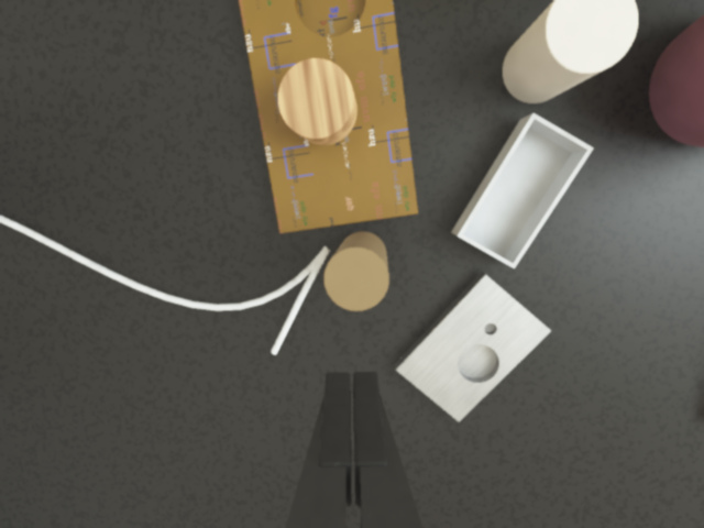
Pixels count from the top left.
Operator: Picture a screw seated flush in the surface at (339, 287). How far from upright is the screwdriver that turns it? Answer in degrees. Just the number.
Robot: 0
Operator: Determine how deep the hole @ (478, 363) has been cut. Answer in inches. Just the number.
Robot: 0.3
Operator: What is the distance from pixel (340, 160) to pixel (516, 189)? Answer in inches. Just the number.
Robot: 4.8
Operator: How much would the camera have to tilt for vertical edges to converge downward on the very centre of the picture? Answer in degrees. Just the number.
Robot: 11
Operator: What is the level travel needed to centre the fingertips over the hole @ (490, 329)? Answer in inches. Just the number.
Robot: 3.7
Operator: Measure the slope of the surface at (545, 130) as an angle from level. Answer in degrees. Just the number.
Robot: 87
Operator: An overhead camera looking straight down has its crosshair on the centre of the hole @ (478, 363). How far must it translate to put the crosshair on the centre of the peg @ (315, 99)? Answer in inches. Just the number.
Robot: 8.2
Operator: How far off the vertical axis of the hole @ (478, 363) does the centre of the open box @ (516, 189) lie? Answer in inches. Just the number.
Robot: 4.9
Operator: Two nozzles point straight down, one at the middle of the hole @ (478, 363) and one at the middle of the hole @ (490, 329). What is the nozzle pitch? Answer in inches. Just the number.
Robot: 1.1
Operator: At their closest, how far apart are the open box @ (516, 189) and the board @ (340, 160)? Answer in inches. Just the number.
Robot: 1.1
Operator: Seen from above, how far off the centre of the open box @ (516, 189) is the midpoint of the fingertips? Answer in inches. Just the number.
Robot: 4.5
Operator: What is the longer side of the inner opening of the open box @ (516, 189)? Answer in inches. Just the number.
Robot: 3.3
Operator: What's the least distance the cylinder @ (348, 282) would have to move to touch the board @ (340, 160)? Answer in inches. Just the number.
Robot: 0.3
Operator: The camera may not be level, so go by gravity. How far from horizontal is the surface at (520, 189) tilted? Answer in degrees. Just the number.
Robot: 0
